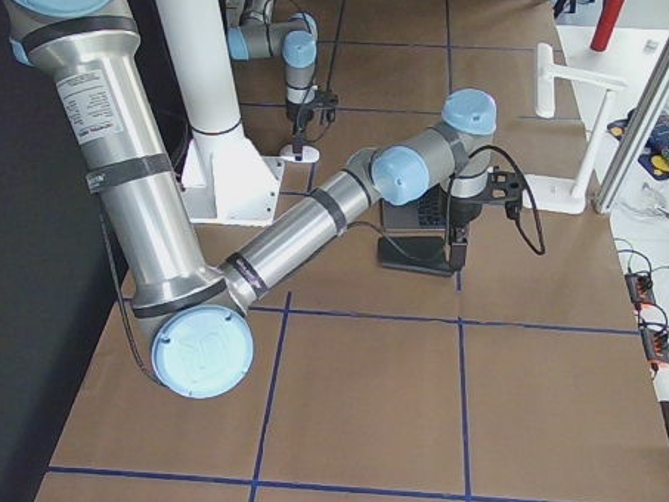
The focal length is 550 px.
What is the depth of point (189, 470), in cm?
103.4
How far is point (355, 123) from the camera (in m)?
1.661
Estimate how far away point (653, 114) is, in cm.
119.0
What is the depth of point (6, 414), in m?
1.057
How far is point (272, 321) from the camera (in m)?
1.237
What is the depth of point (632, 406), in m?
1.114
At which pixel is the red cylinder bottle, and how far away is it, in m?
(612, 9), 2.009 m
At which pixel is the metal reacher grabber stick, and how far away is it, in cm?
(650, 201), 161.8 cm
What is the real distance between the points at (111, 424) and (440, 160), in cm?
81.4
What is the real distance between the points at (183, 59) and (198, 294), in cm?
74.7
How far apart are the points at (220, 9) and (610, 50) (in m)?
1.660
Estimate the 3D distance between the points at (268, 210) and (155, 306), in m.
0.852
